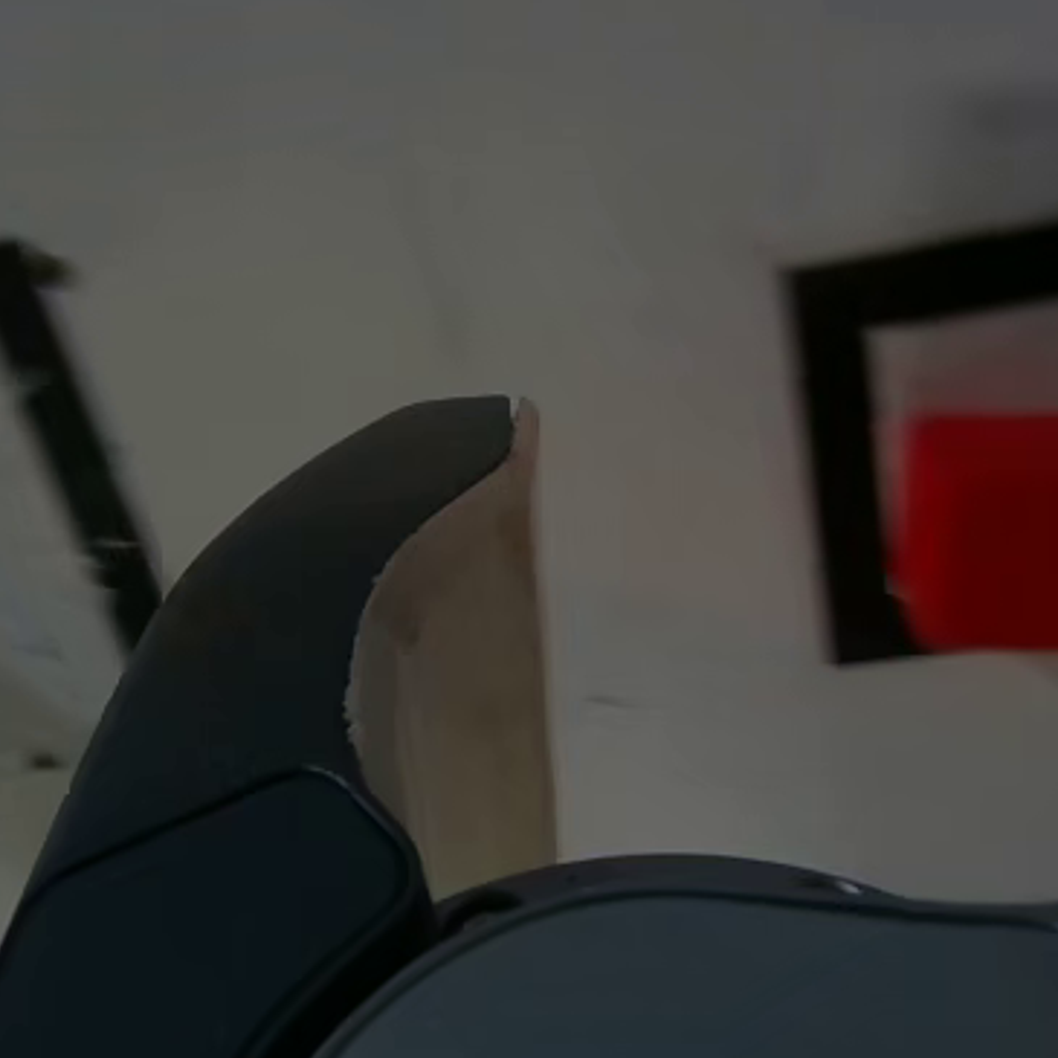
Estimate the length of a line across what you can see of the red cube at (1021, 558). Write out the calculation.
Actual size ≈ 5.2 cm
Edges: (1021, 415), (1021, 647)
Size in pixels = 647 - 415 = 232 px
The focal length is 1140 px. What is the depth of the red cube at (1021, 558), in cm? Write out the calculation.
Depth = focal length * actual size / size in pixels = 1140 * 5.2 / 232 = 25.6 cm
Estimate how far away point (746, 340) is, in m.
0.26
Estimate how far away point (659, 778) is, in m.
0.31
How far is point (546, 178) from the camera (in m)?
0.25
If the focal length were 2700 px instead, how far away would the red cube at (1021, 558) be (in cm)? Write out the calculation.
Depth = focal length * actual size / size in pixels = 2700 * 5.2 / 232 = 60.5 cm
